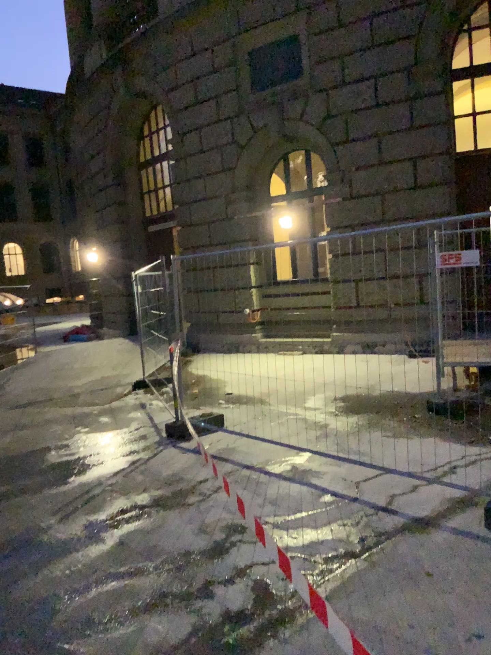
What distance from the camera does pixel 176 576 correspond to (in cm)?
308

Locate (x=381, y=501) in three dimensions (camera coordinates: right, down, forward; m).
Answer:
(0.97, 1.29, 3.86)

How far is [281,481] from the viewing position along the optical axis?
14.3 ft

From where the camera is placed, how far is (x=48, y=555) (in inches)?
134

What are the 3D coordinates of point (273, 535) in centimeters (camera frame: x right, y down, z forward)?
(19, 137, 346)

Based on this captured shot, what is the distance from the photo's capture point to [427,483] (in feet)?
13.6

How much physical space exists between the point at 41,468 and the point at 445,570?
11.7ft

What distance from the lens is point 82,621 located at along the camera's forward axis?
8.87 feet

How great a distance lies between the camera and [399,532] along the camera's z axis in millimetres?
3398

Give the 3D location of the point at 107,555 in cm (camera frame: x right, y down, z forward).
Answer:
(-85, 145, 336)

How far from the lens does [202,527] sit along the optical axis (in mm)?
3658

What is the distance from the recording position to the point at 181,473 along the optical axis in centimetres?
466

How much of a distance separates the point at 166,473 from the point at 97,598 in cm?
180

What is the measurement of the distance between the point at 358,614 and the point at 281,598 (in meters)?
0.41

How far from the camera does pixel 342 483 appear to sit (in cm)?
423
